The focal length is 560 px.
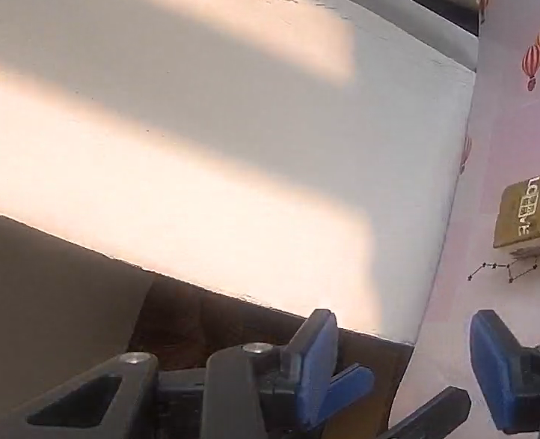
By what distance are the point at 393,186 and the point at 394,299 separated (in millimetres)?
100

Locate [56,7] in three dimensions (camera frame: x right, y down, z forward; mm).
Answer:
(-187, -170, 424)

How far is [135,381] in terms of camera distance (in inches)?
3.37

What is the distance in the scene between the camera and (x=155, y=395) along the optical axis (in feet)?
0.284

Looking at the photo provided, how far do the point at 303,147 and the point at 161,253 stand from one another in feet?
0.474

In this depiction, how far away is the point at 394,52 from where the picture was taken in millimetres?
497

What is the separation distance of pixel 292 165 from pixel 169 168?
0.101 m

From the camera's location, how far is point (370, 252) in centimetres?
47.2

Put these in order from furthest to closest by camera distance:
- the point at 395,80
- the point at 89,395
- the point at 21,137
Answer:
the point at 395,80 > the point at 21,137 > the point at 89,395

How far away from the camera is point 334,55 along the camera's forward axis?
47.7 cm

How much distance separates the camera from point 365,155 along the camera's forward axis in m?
0.478

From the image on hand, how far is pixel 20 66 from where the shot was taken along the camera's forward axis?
411 millimetres

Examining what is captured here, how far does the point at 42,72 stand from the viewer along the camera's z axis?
41.6 cm

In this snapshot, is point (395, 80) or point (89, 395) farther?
point (395, 80)

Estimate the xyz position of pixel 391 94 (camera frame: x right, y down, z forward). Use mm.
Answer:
(108, -114, 491)

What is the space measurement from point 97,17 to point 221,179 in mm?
173

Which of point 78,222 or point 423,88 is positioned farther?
point 423,88

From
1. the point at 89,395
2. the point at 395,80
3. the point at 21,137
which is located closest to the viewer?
the point at 89,395

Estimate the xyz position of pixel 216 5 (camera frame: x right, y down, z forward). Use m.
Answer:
(-0.051, -0.179, 0.453)

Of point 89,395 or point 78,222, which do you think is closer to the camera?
point 89,395

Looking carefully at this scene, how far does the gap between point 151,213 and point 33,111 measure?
127 millimetres

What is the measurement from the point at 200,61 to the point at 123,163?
0.339 ft

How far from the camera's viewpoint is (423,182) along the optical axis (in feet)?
1.622
